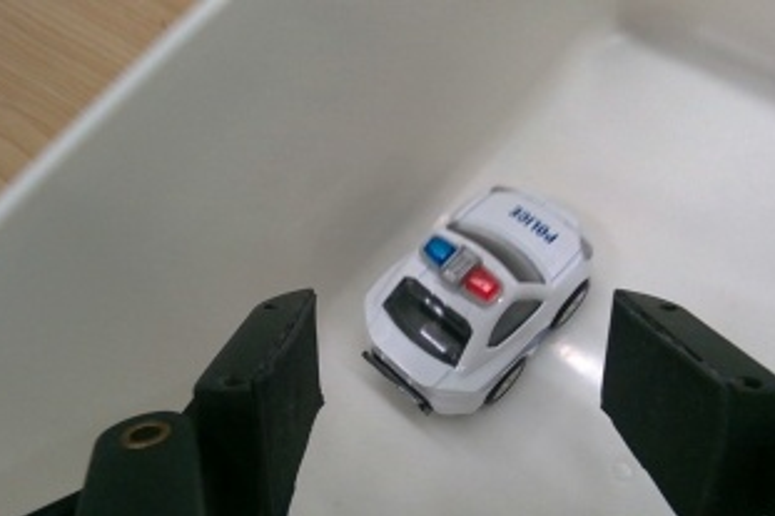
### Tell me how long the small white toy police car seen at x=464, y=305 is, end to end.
Approximately 64mm

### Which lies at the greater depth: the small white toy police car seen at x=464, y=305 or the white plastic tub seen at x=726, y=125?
The white plastic tub

